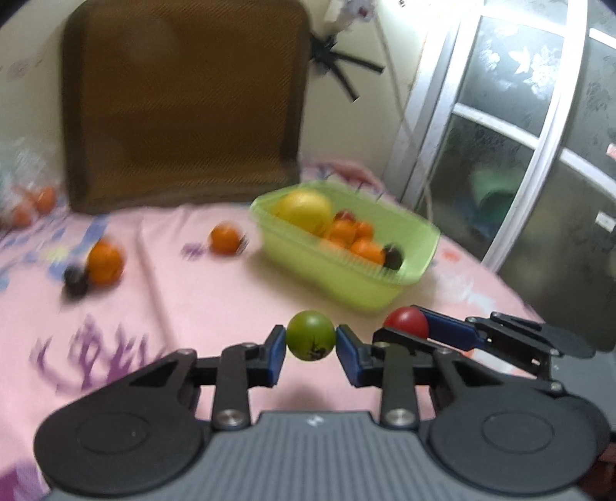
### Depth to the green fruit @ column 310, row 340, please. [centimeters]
Approx. 14.0 centimeters

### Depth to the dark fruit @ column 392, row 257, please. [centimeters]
Approx. 29.4 centimeters

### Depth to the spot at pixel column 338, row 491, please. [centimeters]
Approx. 3.7 centimeters

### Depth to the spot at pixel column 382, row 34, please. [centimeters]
Approx. 41.3 centimeters

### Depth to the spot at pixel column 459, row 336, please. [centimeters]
Approx. 16.8 centimeters

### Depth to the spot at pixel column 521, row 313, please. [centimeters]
Approx. 31.9 centimeters

